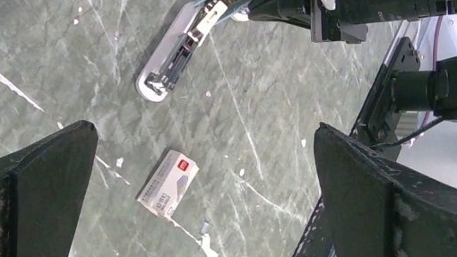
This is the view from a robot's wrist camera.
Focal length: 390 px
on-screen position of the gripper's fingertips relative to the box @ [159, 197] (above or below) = Above.
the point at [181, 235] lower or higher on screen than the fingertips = Lower.
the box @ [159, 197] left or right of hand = Left.
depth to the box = 331 millimeters.
